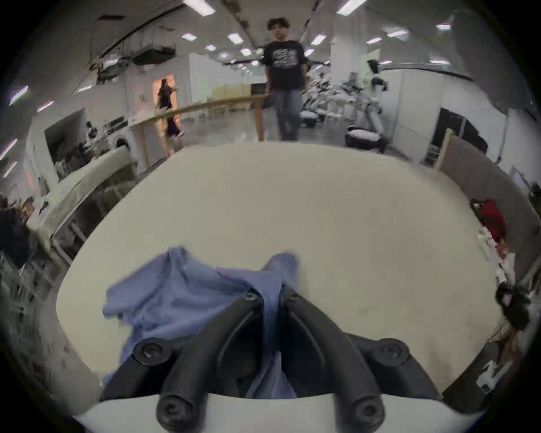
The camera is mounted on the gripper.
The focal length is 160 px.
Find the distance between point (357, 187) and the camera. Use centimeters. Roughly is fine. It's 51 cm away.
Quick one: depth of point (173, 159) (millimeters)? Roughly 811 mm.
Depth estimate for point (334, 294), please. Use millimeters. 248 mm, roughly.
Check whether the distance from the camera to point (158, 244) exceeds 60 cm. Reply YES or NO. NO
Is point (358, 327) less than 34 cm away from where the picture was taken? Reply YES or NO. YES
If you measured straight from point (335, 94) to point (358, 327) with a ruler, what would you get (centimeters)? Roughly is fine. 428 cm or so.
